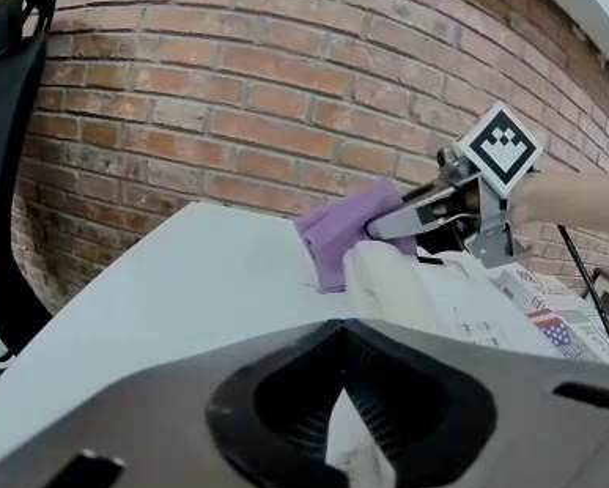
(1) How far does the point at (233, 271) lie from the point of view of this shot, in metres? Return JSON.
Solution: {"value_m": 0.300}
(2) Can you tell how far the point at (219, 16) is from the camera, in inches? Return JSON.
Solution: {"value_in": 11.8}
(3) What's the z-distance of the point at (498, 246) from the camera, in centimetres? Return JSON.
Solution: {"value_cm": 20.3}
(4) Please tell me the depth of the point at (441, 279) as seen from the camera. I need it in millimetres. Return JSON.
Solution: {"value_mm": 240}
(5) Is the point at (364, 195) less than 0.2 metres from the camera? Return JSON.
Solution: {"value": false}
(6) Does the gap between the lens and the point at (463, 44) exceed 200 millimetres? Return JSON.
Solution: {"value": true}
